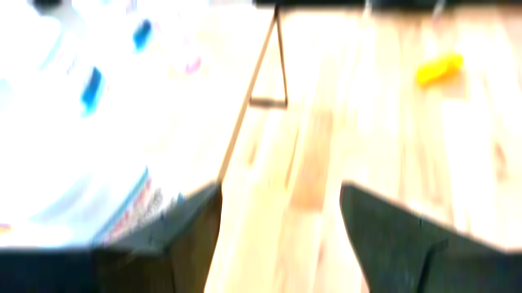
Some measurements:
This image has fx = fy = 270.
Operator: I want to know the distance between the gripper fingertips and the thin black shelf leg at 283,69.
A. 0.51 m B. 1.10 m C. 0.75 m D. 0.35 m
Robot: D. 0.35 m
